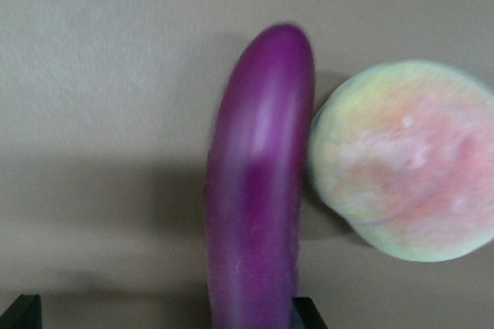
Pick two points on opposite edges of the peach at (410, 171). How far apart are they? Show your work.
Physical span ≈ 7.2 cm
Edges: (363, 238), (476, 80)
Span in pixels = √((476 - 363)² + (238 - 80)²) = 194 px
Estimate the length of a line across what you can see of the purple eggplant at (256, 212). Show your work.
Physical span ≈ 3.8 cm
Edges: (206, 210), (298, 214)
Span in pixels = √((298 - 206)² + (214 - 210)²) = 92 px
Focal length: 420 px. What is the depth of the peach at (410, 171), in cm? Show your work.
Distance from the camera = focal length · physical span / span in pixels = 420 · 7.2 / 194 = 15.6 cm
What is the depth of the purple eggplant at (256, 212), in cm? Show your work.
Distance from the camera = focal length · physical span / span in pixels = 420 · 3.8 / 92 = 17.3 cm
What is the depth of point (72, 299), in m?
0.19
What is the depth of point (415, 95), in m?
0.15
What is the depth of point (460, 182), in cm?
14.2
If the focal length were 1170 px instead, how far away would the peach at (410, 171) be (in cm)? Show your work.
Distance from the camera = focal length · physical span / span in pixels = 1170 · 7.2 / 194 = 43.4 cm
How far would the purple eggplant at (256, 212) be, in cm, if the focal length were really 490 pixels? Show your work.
Distance from the camera = focal length · physical span / span in pixels = 490 · 3.8 / 92 = 20.2 cm
